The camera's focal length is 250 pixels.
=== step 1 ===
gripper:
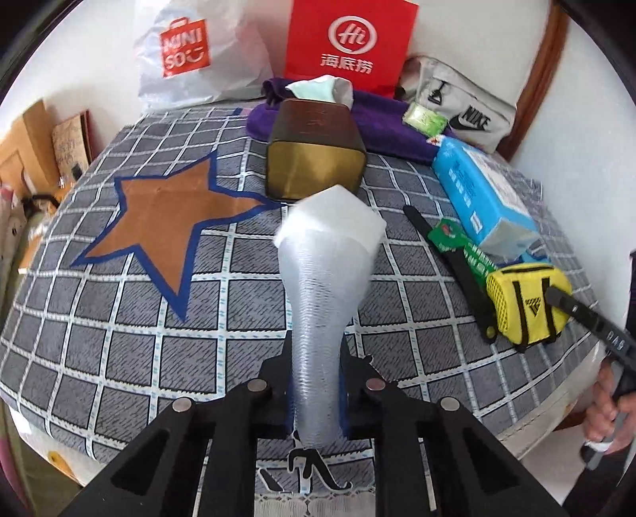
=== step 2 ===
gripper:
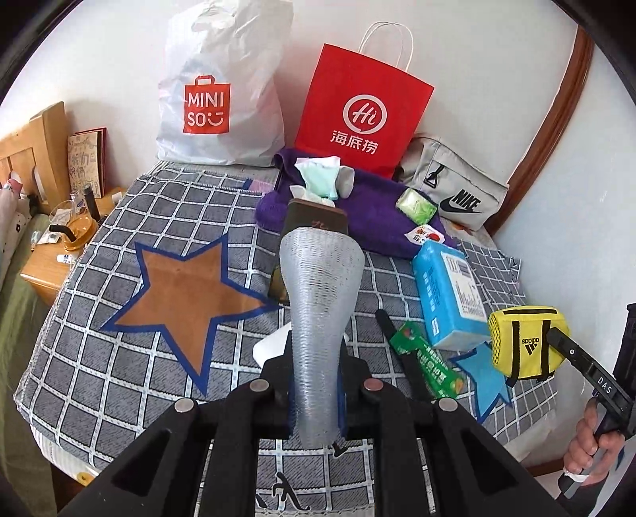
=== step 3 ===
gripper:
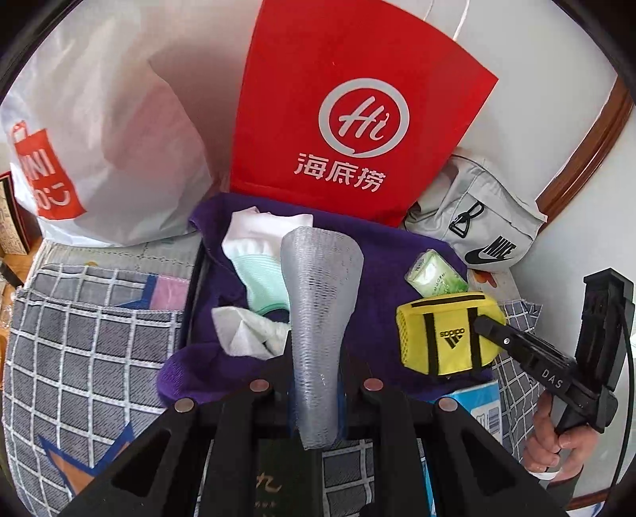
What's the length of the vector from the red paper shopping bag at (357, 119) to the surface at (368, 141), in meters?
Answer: 0.027 m
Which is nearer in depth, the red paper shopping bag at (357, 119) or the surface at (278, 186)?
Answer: the red paper shopping bag at (357, 119)
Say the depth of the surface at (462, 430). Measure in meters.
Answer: 0.052 m
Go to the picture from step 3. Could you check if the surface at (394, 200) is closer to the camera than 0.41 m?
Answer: yes
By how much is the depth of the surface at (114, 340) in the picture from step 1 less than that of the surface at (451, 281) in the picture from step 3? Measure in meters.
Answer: 0.157 m
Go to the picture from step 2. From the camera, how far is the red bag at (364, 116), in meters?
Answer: 0.386 m
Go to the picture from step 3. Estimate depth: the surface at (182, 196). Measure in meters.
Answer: 0.205 m
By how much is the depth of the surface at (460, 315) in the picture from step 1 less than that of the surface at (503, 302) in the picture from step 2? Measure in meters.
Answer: 0.231 m
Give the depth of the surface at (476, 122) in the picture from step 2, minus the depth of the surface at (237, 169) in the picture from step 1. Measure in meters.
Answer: 0.242 m
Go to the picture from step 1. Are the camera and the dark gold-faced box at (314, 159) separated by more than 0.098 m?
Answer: yes
